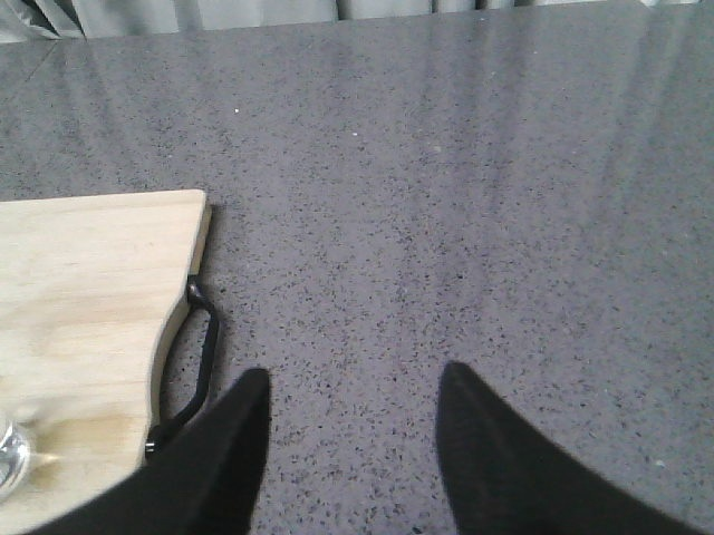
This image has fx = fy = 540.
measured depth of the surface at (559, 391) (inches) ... 10.9
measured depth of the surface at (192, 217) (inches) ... 14.3
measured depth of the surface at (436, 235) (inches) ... 14.5
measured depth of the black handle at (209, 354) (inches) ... 11.4
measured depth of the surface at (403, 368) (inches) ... 11.5
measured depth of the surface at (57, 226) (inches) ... 14.4
